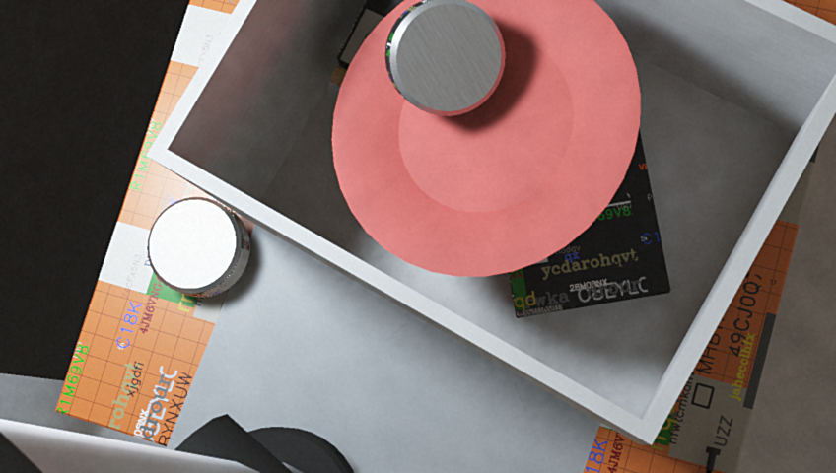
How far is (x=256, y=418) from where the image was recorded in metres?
1.011

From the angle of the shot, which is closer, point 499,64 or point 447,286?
point 499,64

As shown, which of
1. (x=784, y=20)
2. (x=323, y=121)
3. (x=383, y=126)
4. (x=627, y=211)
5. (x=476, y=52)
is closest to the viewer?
(x=784, y=20)

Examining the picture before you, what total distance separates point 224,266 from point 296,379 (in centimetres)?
11.6

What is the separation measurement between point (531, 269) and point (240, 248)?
9.85 inches

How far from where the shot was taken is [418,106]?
0.852 metres

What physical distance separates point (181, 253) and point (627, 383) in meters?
0.393

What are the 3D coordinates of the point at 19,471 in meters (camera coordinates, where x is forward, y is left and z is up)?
(0.370, 0.126, -0.074)

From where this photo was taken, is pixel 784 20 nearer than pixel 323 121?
Yes

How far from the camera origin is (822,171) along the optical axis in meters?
1.616

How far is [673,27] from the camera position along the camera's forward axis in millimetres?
901

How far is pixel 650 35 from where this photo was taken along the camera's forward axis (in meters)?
0.947

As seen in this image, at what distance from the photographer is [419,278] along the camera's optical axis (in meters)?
1.008

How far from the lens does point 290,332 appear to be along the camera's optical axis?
1.020 m

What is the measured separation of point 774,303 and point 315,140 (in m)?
0.416

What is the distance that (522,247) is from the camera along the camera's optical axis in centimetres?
83.9

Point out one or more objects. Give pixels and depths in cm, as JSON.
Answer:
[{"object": "can", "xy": [198, 246], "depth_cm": 100.9}]

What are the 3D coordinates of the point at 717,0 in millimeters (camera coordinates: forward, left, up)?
(810, -207, 163)
